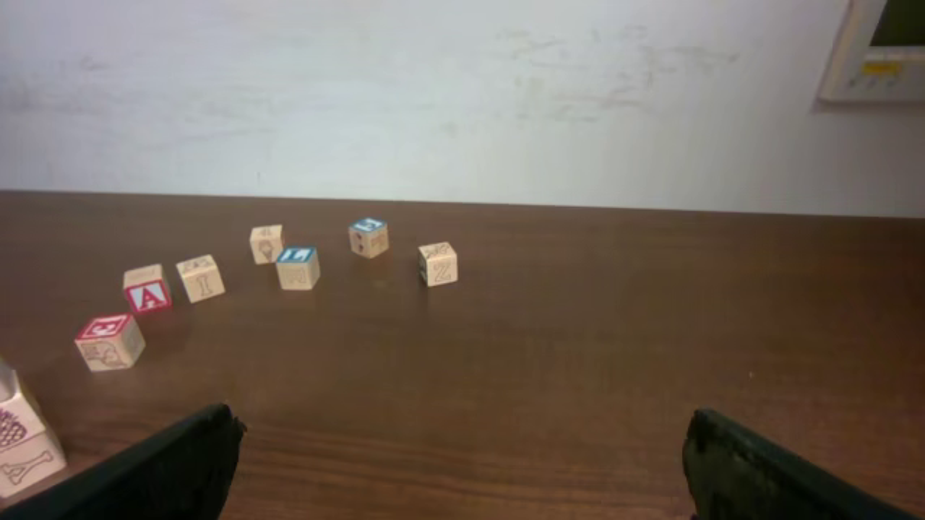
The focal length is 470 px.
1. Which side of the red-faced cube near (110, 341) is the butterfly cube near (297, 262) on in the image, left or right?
right
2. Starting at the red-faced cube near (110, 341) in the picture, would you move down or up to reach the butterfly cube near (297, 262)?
up
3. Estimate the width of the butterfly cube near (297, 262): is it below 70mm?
yes
